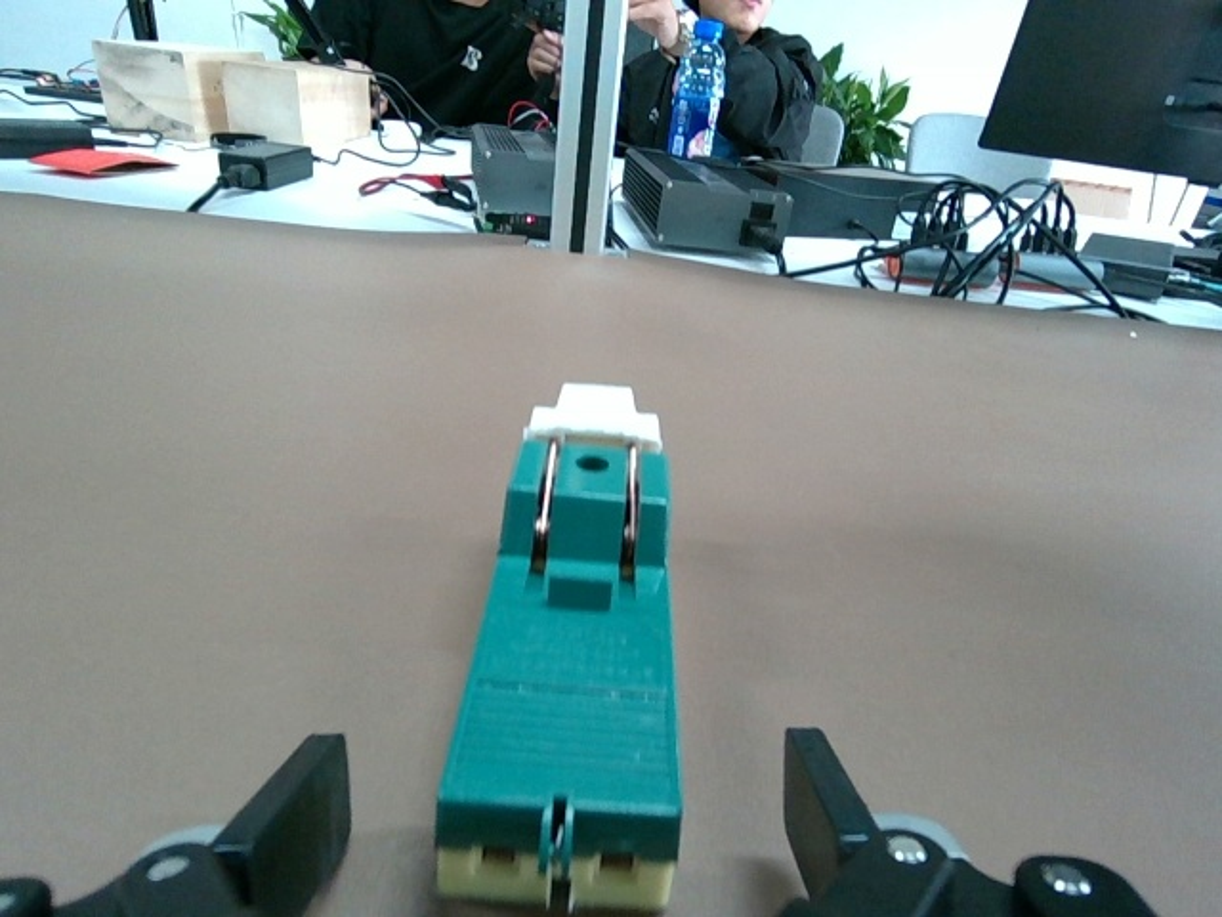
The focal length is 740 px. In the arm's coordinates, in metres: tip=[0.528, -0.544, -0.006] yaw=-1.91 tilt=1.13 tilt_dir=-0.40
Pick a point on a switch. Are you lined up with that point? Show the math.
Switch: pixel (573, 652)
Going straight down, the gripper lands at: (570, 746)
Gap right in the picture ≈ -0.002 m
Gap up in the picture ≈ 0.002 m
Picture right, in the arm's axes = (cos(yaw), sin(yaw)) = (cos(-1.91), sin(-1.91)) = (-0.333, -0.943)
Picture up, in the arm's axes = (-sin(yaw), cos(yaw)) = (0.943, -0.333)
Move = gap right × picture right + gap up × picture up = -0.002 × (-0.333, -0.943) + 0.002 × (0.943, -0.333) = (0.003, 0.001) m
Target = tip + move = (0.528, -0.544) + (0.003, 0.001) = (0.531, -0.543) m
Distance to move = √(0.003² + 0.001²) = 0.003 m
Lined up (within 0.02 m)? 0.003 < 0.02, so yes
